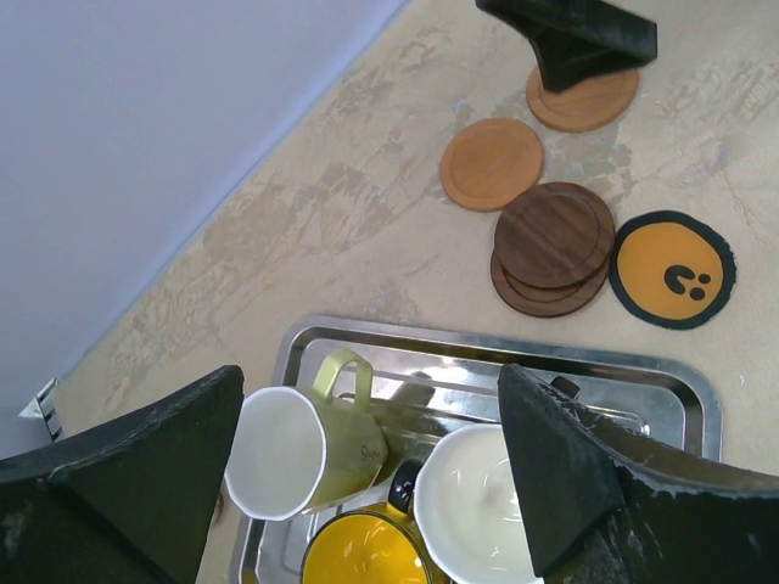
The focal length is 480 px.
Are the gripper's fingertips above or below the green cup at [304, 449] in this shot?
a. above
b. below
a
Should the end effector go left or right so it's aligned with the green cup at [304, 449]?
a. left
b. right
a
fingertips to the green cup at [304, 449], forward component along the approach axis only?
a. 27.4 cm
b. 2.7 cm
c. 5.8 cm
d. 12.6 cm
c
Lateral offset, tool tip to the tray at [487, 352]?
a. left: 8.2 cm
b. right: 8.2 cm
b
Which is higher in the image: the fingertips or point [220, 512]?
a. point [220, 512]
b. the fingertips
b
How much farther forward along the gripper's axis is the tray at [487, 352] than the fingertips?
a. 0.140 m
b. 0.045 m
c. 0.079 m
a
